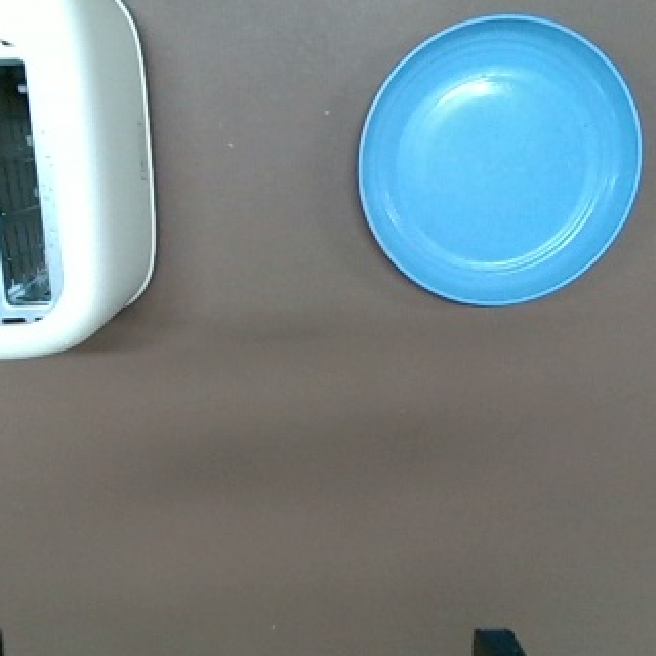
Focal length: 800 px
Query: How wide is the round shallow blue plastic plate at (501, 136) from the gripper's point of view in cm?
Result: 20 cm.
